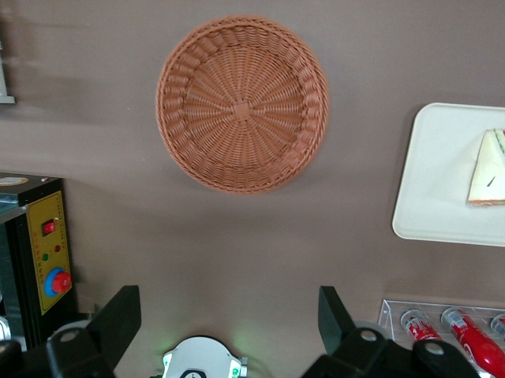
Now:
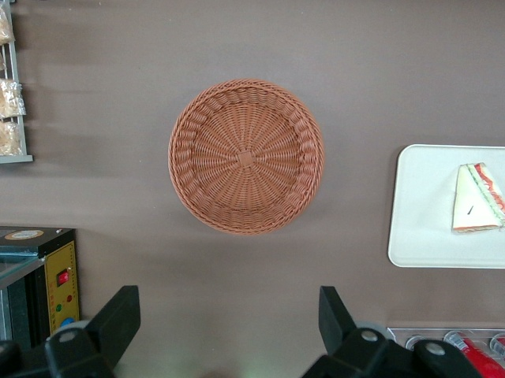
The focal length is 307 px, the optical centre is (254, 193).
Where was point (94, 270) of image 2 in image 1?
[83, 222]
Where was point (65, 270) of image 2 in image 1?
[52, 220]
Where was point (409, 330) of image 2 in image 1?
[407, 303]
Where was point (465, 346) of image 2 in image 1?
[464, 324]
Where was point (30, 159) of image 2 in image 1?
[11, 101]
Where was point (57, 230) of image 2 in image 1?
[43, 178]
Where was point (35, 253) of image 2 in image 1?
[15, 201]
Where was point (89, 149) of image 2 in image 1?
[74, 92]
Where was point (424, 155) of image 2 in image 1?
[446, 116]
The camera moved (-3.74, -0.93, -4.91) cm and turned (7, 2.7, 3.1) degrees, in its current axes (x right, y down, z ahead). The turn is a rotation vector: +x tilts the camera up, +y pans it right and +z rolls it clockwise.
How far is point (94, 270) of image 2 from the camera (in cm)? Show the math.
Same point in image 1: (83, 222)
Lens distortion: small
With the camera's turn undone = (83, 222) rotated by (-7, -2.7, -3.1) degrees = (63, 272)
Parallax in x = 63 − 94 = -31 px
Pixels from centre = 63 − 254 = -191 px
Depth = (focal length × move right − pixels from centre × move ahead) ÷ parallax = (307 × (-3.74) − (-191) × (-4.91)) ÷ (-31) = (-1148.18 − 937.81) ÷ (-31) = -2085.99 ÷ (-31) = 67.3 cm
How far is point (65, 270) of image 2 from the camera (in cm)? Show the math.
Same point in image 1: (52, 220)
Lens distortion: small
With the camera's turn undone = (52, 220) rotated by (-7, -2.7, -3.1) degrees = (29, 272)
Parallax in x = 29 − 65 = -36 px
Pixels from centre = 29 − 254 = -225 px
Depth = (focal length × move right − pixels from centre × move ahead) ÷ parallax = (307 × (-3.74) − (-225) × (-4.91)) ÷ (-36) = (-1148.18 − 1104.75) ÷ (-36) = -2252.93 ÷ (-36) = 62.6 cm
